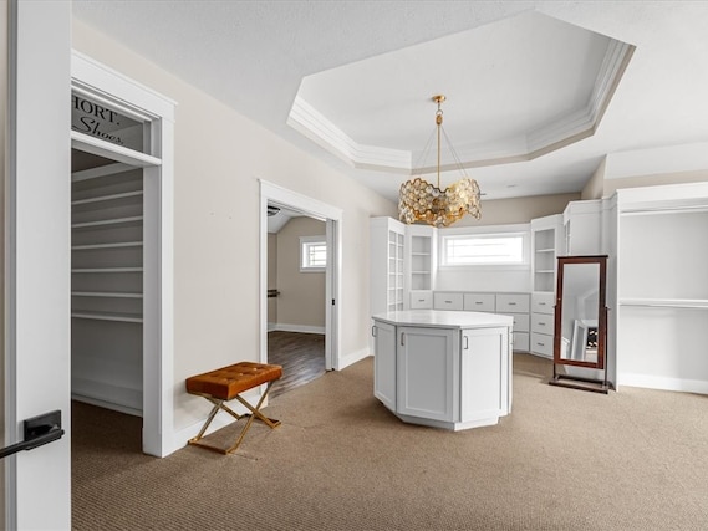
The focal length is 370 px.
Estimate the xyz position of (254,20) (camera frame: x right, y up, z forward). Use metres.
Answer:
(-0.58, 1.42, 2.14)

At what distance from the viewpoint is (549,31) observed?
259 cm

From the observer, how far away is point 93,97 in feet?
7.33

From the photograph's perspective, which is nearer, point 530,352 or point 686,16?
point 686,16

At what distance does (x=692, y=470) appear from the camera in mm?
2454

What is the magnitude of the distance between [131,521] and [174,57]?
280 cm

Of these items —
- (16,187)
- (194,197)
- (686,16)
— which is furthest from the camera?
(194,197)

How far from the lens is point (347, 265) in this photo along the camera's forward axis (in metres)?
5.23

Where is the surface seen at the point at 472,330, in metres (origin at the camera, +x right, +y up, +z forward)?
(0.97, -0.53, 3.02)

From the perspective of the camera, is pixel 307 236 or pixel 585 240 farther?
pixel 307 236

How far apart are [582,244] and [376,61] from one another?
343 centimetres

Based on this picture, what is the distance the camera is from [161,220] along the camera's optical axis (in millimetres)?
2591

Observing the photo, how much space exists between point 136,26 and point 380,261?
167 inches

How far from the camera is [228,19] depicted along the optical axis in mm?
2139

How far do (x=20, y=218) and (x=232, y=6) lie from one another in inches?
71.4

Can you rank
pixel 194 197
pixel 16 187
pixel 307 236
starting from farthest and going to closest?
1. pixel 307 236
2. pixel 194 197
3. pixel 16 187

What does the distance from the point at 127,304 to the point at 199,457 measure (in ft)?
5.60

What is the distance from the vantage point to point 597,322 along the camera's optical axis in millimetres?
4303

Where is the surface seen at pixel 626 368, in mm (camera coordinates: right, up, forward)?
(3216, -1220, 4356)

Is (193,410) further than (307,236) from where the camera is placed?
No

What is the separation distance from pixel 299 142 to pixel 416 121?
1324 mm

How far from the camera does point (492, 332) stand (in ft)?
10.2

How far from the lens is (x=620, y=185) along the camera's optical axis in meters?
4.32
